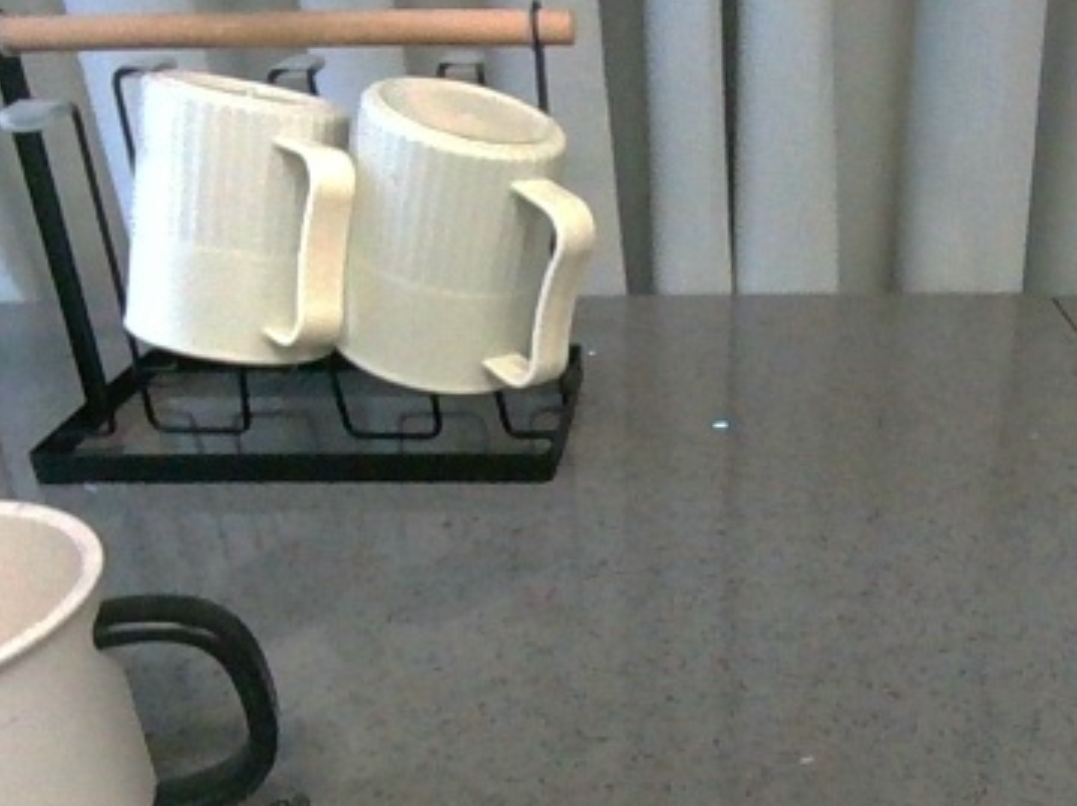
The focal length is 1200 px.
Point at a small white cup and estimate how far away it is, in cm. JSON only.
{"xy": [470, 251], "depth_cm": 42.9}
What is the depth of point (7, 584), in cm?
30.7
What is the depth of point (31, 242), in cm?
71.6
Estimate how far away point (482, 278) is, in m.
0.436
